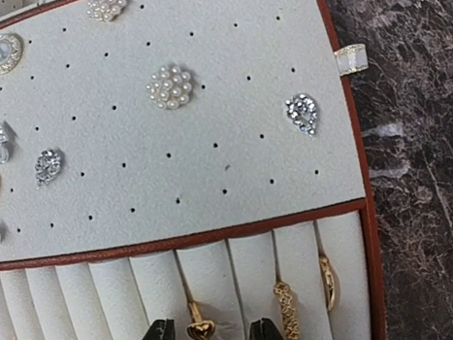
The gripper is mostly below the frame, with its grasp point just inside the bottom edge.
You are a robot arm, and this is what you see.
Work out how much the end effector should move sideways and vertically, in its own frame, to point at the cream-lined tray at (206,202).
0.2 cm left; 3.4 cm up
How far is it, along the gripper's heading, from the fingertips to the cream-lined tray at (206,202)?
Roughly 2.3 cm
